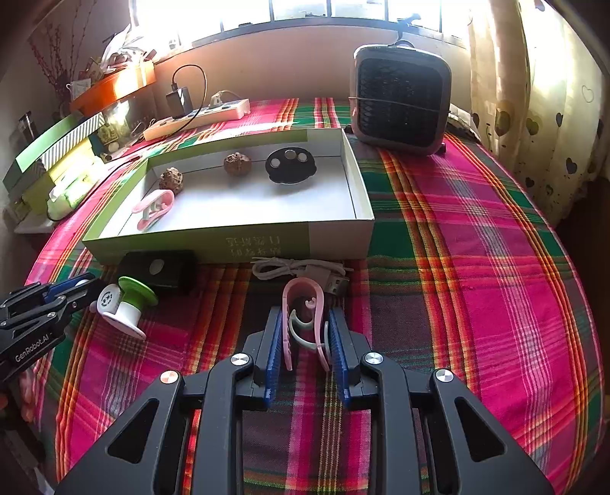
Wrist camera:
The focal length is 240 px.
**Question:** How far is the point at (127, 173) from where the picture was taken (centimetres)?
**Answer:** 29.9 centimetres

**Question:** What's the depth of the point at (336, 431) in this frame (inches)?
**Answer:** 3.5 inches

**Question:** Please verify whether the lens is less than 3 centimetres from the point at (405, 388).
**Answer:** no

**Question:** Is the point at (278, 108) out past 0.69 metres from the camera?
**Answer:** no

